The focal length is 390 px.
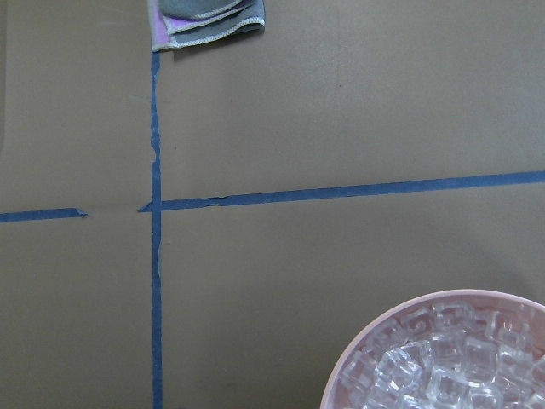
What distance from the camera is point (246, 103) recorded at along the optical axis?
1.302 feet

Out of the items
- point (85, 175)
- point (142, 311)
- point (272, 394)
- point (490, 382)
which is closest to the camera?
point (490, 382)

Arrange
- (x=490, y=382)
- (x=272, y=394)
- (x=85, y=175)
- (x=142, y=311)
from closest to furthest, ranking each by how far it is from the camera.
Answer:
(x=490, y=382)
(x=272, y=394)
(x=142, y=311)
(x=85, y=175)

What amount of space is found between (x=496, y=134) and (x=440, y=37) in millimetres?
107

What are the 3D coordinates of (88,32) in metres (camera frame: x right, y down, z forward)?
(-0.204, -0.188, 0.433)

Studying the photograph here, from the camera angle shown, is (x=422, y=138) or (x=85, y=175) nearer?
(x=422, y=138)

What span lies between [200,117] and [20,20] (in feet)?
0.827

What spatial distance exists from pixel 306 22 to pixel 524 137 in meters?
0.234

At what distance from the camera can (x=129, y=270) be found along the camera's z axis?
1.283ft

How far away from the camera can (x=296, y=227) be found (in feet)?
1.228

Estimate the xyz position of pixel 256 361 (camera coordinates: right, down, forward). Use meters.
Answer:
(-0.015, 0.146, 0.363)

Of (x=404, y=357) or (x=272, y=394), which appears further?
(x=272, y=394)

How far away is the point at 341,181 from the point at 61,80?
1.057 ft

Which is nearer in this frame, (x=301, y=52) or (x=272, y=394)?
(x=272, y=394)

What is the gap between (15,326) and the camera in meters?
0.400

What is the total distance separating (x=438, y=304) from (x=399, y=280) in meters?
0.057

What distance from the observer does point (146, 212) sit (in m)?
0.396

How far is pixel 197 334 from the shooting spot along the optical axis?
374 mm

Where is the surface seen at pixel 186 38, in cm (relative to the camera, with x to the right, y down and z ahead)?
(-9.0, -17.0, 40.6)

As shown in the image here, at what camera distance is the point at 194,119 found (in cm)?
40.2

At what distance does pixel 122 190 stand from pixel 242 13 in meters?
0.217

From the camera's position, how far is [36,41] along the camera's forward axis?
441 millimetres

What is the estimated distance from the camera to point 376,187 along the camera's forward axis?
36.9cm
